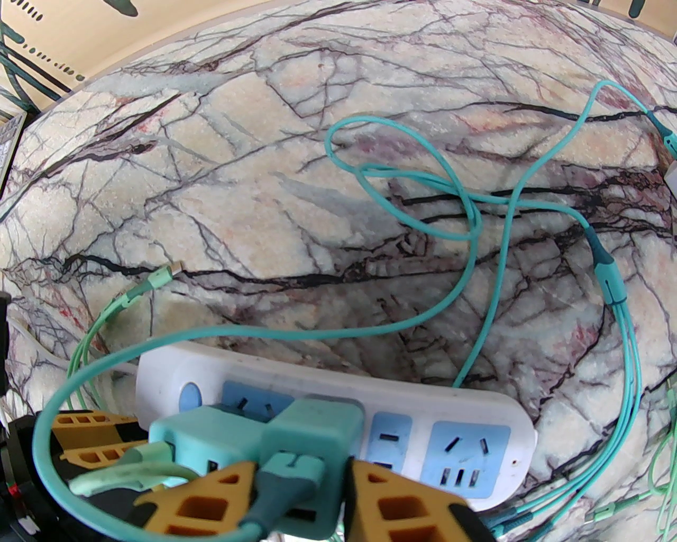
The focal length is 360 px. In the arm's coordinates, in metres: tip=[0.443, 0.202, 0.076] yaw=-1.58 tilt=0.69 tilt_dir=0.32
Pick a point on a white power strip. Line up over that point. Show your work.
White power strip: at (449, 405)
Going straight down, the gripper lands at: (312, 450)
Gap right in the picture ≈ 0.044 m
Gap up in the picture ≈ 0.004 m
Picture right, in the arm's axes = (cos(yaw), sin(yaw)) = (cos(-1.58), sin(-1.58)) = (-0.009, -1.000)
Picture up, in the arm's axes = (-sin(yaw), cos(yaw)) = (1.000, -0.009)
Move = gap right · picture right + gap up · picture up = 0.044 · (-0.009, -1.000) + 0.004 · (1.000, -0.009) = (0.004, -0.044) m
New position = tip + move = (0.443, 0.202) + (0.004, -0.044) = (0.447, 0.158) m
Length of the move = √(0.004² + (-0.044)²) = 0.044 m
Lined up before moving (within 0.02 m)? 0.044 ≥ 0.02, so no
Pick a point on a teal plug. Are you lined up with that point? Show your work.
Teal plug: at (317, 424)
Going straight down, the gripper lands at: (312, 450)
Gap right in the picture ≈ 0.001 m
Gap up in the picture ≈ 0.007 m
Picture right, in the arm's axes = (cos(yaw), sin(yaw)) = (cos(-1.58), sin(-1.58)) = (-0.009, -1.000)
Picture up, in the arm's axes = (-sin(yaw), cos(yaw)) = (1.000, -0.009)
Move = gap right · picture right + gap up · picture up = 0.001 · (-0.009, -1.000) + 0.007 · (1.000, -0.009) = (0.007, -0.001) m
New position = tip + move = (0.443, 0.202) + (0.007, -0.001) = (0.450, 0.201) m
Length of the move = √(0.007² + (-0.001)²) = 0.007 m
Lined up (within 0.02 m)? 0.007 < 0.02, so yes
